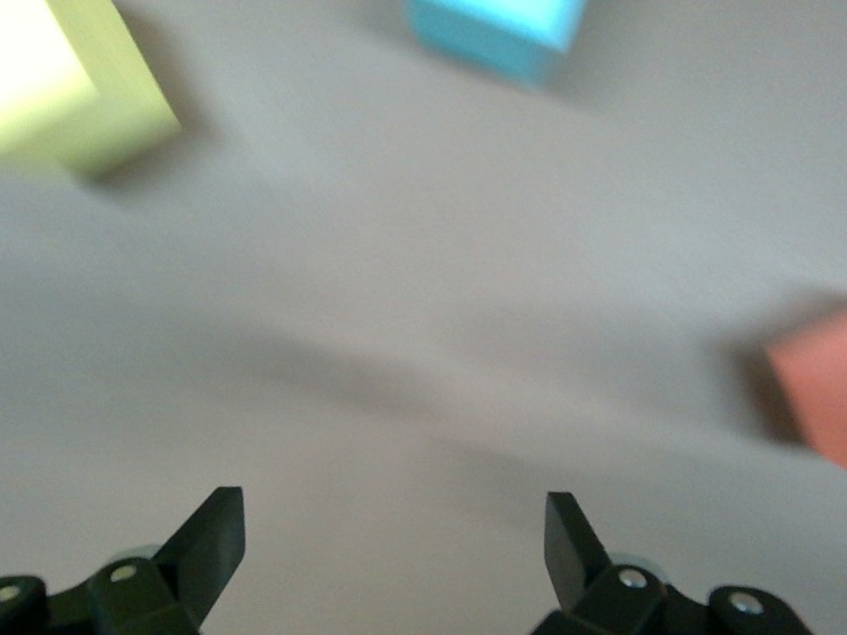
axial distance tip to the yellow block at 60,80 = 3.6 centimeters
side offset from the fingertips to the yellow block at 60,80 = 12.5 centimeters to the left
Camera frame vertical offset sign from the gripper's centerline for the yellow block at 60,80 = Up
